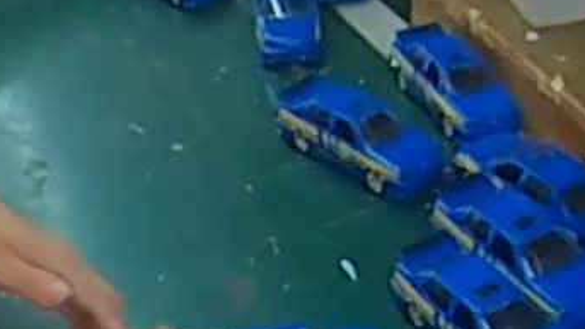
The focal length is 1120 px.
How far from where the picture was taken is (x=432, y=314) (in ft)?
2.187

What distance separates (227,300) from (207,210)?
0.107m

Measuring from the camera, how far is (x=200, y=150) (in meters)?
0.860

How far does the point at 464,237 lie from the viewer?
2.408 ft

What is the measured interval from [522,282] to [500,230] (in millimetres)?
35

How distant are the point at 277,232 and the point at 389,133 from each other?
0.114m

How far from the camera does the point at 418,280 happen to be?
0.680m

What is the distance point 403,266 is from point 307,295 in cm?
6.9

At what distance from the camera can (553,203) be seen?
0.737 metres

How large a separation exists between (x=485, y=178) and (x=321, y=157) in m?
0.128

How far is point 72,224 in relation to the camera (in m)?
0.789

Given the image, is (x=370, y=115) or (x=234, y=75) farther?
(x=234, y=75)

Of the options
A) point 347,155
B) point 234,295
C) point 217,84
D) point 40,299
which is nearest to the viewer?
point 40,299

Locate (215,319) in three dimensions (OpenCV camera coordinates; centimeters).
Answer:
(-4.8, 9.7, 69.6)

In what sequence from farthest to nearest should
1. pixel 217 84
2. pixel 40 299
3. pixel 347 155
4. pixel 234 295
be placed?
1. pixel 217 84
2. pixel 347 155
3. pixel 234 295
4. pixel 40 299

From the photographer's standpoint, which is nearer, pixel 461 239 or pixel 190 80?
pixel 461 239

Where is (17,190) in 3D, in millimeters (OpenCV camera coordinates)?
(-205, 19, 826)

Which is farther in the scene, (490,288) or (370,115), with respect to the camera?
(370,115)

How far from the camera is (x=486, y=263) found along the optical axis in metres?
0.682

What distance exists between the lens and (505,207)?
74.8cm

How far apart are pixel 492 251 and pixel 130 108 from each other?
351 mm

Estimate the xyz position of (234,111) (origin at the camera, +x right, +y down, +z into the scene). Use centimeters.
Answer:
(-4.7, -4.3, 90.7)

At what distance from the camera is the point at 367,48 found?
1.051 metres
